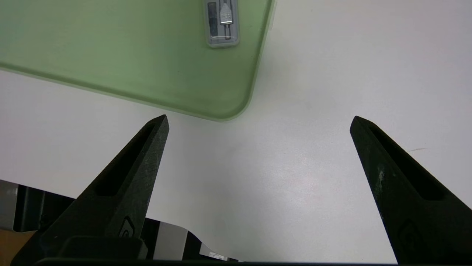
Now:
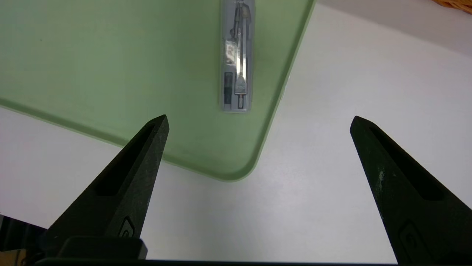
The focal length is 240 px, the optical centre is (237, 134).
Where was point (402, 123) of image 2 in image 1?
[403, 39]
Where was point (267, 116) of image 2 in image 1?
[257, 47]
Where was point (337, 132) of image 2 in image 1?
[333, 56]
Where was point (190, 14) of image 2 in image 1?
out of view
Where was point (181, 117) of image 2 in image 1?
[169, 58]
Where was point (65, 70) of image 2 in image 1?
[52, 23]
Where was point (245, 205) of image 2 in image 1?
[243, 145]
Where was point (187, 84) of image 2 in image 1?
[172, 22]
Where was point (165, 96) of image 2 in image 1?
[152, 38]
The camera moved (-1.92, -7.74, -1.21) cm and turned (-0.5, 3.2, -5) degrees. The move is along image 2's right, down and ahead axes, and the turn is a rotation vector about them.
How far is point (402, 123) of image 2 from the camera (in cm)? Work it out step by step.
Same point in image 1: (403, 39)
Lens distortion: small
With the camera's turn undone = (403, 39) rotated by (0.5, -3.2, 5) degrees = (392, 54)
Disparity in y = 54 - 123 = -69 px
Pixels from centre = 54 - 134 = -80 px
Depth = (focal length · move down - pixels from centre · move ahead) / disparity = (240 · (-7.74) - (-80) · (-1.21)) / (-69) = (-1857.6 - 96.8) / (-69) = -1954.4 / (-69) = 28.3 cm
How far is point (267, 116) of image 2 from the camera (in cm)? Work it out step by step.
Same point in image 1: (257, 47)
Lens distortion: small
With the camera's turn undone = (257, 47) rotated by (0.5, -3.2, 5) degrees = (251, 46)
Disparity in y = 46 - 116 = -70 px
Pixels from centre = 46 - 134 = -88 px
Depth = (focal length · move down - pixels from centre · move ahead) / disparity = (240 · (-7.74) - (-88) · (-1.21)) / (-70) = (-1857.6 - 106.48) / (-70) = -1964.08 / (-70) = 28.1 cm
